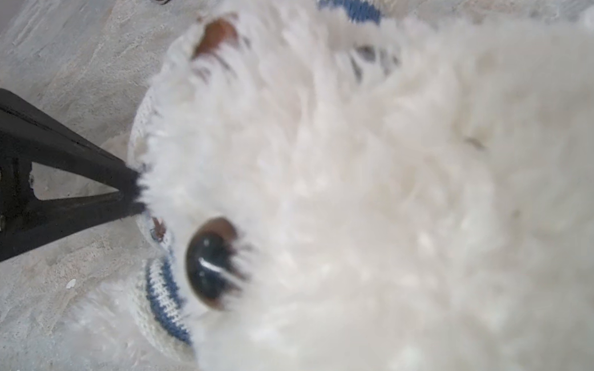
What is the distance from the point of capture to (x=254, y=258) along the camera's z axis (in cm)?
6.9

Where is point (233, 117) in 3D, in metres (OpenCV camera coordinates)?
(-0.012, -0.012, 0.078)

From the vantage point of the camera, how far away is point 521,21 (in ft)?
0.790

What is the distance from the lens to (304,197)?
0.217 ft

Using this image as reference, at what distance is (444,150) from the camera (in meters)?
0.060

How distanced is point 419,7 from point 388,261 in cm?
27.0

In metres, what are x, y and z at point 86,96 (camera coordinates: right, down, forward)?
(-0.212, -0.082, 0.423)

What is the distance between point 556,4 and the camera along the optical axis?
235 millimetres

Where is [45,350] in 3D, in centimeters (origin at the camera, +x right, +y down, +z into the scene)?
(-18.2, 11.4, 28.9)

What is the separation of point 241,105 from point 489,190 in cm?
4.7

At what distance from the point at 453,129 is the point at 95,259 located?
31.2 centimetres

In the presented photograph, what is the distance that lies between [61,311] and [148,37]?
262 mm

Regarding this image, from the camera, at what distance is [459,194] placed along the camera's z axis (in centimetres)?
5.7

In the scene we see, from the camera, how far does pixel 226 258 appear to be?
0.071 metres

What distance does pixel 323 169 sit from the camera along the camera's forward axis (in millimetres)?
66

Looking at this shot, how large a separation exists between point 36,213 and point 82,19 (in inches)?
15.26

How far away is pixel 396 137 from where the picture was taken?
2.48 inches
